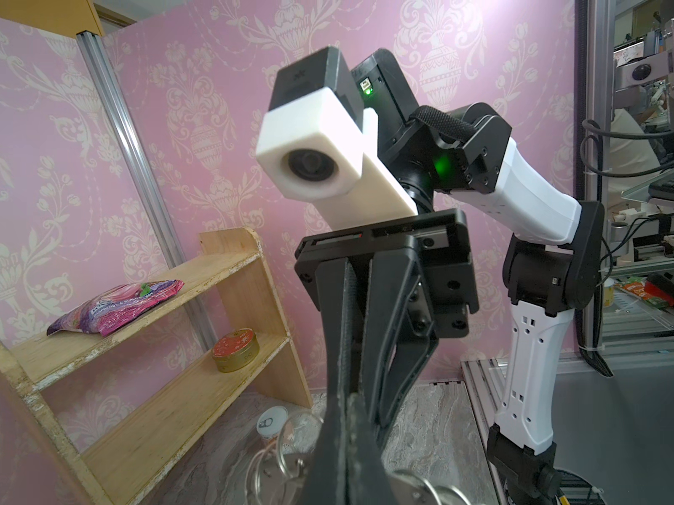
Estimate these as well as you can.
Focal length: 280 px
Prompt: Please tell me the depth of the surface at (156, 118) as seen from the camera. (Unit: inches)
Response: 28.0 inches.

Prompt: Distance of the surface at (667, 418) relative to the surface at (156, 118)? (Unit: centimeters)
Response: About 123.5 centimeters apart.

